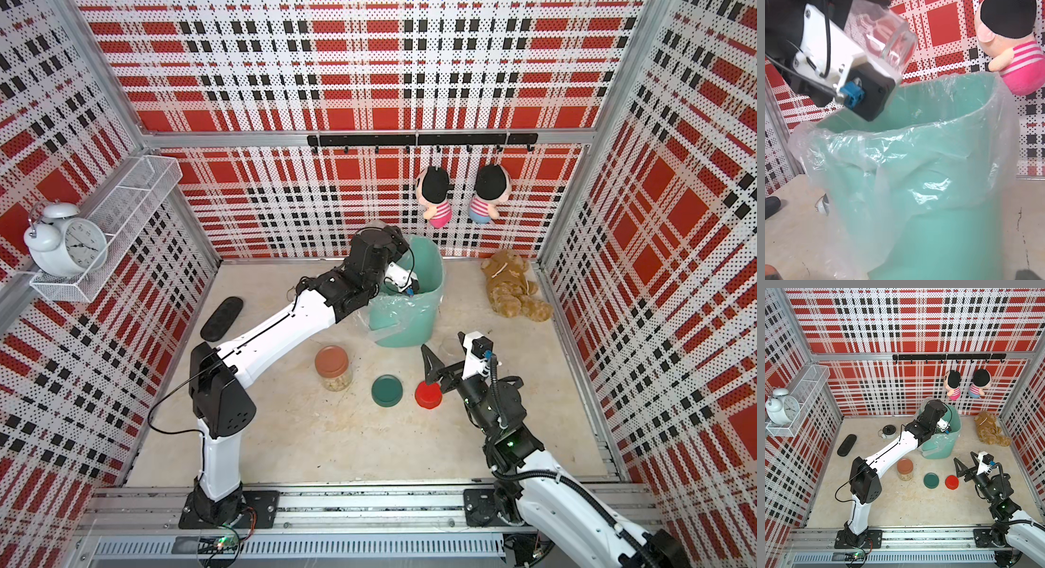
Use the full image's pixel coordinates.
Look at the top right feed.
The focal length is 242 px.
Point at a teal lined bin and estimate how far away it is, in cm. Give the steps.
Pixel: (939, 262)
Endpoints: (842, 243), (1015, 178)
Apparent size = sqrt((1015 - 842)**2 + (243 - 178)**2) = 185 px
Actual size ~ 20.1 cm
Distance = focal length * actual size / apparent size = 242 * 20.1 / 185 = 26.3 cm
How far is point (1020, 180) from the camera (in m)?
0.553
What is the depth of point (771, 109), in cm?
86.8
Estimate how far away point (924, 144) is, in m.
0.189
